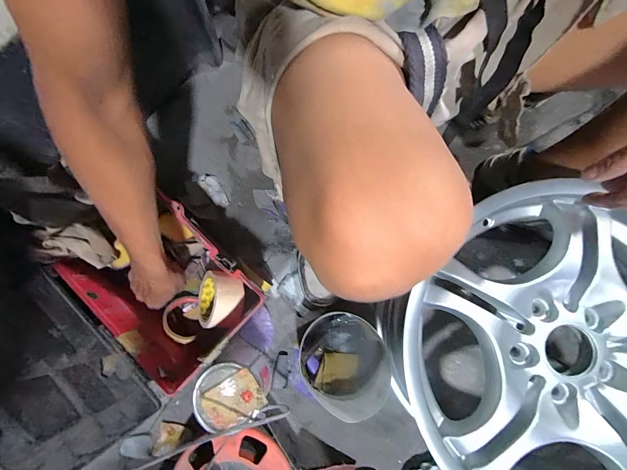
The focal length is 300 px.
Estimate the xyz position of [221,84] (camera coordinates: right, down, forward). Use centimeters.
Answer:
(-21.9, -36.0, 70.7)

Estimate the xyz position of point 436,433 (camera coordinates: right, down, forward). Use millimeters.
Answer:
(157, 253, 379)

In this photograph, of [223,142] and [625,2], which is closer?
[625,2]

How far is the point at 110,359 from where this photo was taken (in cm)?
42.5

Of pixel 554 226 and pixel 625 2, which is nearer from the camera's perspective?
pixel 625 2

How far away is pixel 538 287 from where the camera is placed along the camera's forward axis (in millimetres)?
422

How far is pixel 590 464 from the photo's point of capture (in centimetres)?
42.2

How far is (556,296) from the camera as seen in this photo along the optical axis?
426 millimetres

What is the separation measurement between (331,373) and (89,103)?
50.7 centimetres

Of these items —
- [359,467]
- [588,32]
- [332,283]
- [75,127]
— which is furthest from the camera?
[359,467]

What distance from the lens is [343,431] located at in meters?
0.553

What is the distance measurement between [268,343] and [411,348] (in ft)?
0.974

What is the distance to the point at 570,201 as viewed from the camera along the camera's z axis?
1.418ft

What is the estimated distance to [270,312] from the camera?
60.1cm

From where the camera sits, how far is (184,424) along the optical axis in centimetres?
55.8

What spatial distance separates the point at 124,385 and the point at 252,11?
0.500 m

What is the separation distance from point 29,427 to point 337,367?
407mm

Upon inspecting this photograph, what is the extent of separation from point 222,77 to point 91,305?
55.9 cm

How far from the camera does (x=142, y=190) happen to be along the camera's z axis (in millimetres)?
337

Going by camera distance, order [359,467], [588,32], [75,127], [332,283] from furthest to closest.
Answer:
[359,467]
[588,32]
[75,127]
[332,283]

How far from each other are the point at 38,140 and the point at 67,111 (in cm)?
30.2

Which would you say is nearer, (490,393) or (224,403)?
(490,393)

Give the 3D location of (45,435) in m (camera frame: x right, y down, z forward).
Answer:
(-0.258, 0.193, 0.285)
